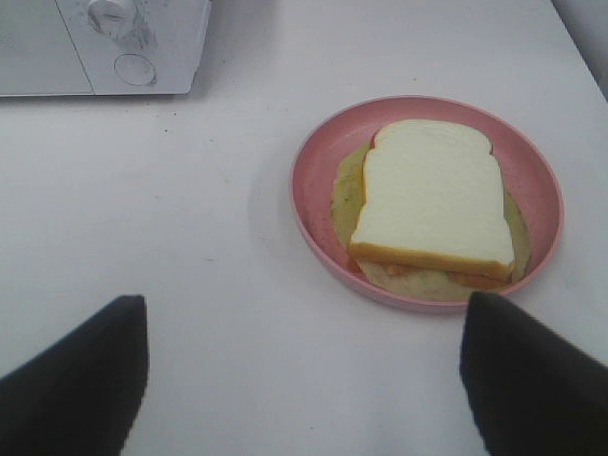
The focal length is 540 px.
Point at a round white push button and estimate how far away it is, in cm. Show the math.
Location: (134, 68)
Endpoints: (114, 70), (154, 70)
Span in the image = 154 − 114 = 40 px
True span ≈ 3.7 cm
Depth = focal length × true span / span in the image = 540 × 3.7 / 40 = 50.0 cm
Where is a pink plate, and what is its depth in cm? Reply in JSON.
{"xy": [532, 183], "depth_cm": 43.1}
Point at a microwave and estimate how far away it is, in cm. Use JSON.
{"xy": [54, 24], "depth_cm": 46.5}
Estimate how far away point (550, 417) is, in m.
0.09
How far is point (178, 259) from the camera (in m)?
0.41
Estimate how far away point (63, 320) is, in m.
0.38
